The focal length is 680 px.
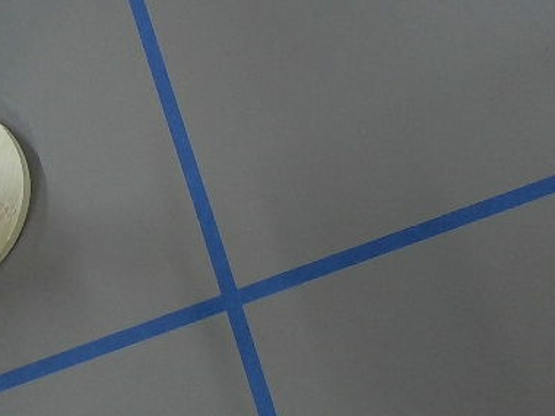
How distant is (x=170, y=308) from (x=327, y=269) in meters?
0.099

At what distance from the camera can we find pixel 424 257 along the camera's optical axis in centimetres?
40.4

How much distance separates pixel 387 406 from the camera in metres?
0.391

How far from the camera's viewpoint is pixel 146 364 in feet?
1.349

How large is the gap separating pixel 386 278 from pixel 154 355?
5.75 inches

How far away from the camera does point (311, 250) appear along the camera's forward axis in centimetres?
41.3

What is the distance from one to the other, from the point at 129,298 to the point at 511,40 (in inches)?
11.33

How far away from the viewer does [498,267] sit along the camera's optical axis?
397 millimetres

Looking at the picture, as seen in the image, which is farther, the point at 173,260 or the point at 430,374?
the point at 173,260

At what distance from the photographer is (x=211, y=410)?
40.2 cm

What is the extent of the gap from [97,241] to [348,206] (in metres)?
0.159

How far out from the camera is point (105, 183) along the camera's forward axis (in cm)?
43.6

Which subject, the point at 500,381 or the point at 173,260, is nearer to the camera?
the point at 500,381

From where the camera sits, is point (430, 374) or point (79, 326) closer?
point (430, 374)

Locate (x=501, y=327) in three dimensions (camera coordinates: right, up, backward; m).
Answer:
(0.129, -0.069, -0.391)

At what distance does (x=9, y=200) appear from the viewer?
16.84 inches

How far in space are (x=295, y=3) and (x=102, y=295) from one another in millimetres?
225

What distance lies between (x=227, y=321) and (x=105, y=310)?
0.249 feet

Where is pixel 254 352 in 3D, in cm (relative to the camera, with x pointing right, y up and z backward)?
(-1.3, -8.5, -40.5)

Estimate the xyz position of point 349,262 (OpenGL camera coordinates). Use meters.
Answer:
(0.043, -0.032, -0.408)

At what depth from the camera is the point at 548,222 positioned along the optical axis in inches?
15.70
